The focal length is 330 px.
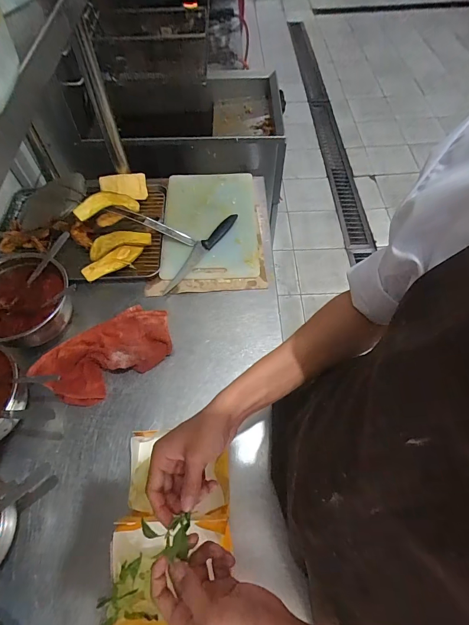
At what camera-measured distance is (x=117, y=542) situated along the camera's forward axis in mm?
473

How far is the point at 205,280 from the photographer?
2.481 feet

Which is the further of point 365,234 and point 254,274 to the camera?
point 365,234

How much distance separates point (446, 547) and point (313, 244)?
1.808 m

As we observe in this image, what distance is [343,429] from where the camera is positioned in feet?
1.008

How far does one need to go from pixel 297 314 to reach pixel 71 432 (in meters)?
1.255

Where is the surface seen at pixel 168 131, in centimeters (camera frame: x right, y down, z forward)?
(-28.6, -78.7, 145.5)

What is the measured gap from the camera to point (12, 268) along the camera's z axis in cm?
66.7

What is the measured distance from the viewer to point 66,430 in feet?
1.974

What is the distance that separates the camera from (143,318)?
700 millimetres

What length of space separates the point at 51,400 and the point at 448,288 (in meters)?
0.651

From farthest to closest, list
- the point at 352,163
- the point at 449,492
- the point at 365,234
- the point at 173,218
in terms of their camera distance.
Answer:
the point at 352,163 > the point at 365,234 > the point at 173,218 > the point at 449,492

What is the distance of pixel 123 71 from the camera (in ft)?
3.639

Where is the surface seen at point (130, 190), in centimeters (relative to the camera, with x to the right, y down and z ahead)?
(-26.6, -31.3, 85.9)

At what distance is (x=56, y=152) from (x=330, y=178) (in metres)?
1.649

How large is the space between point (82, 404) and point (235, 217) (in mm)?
548

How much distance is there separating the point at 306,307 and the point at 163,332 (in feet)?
3.669

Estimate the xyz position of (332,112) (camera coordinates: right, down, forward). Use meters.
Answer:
(0.718, -1.459, 2.441)

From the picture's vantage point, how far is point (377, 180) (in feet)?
7.187

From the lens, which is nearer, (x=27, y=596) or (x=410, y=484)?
(x=410, y=484)

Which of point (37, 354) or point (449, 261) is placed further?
point (37, 354)

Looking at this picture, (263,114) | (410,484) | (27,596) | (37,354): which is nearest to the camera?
(410,484)

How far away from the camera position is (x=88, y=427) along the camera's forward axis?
23.86 inches
